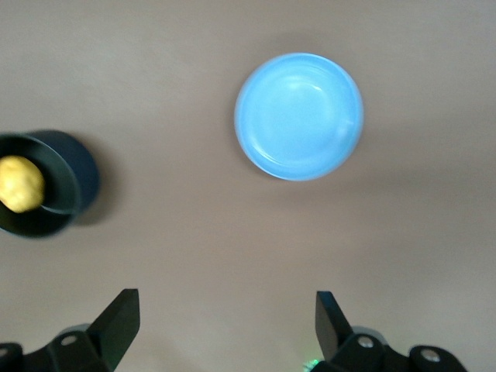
Counting only the direction the gripper points, the plate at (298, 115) is ahead of the jaw tips by 35cm.
Centering the tool tip on the plate calls for a sideways translation of 9cm right.
Seen from the wrist camera, the plate sits off the gripper axis vertically, at 14cm up.
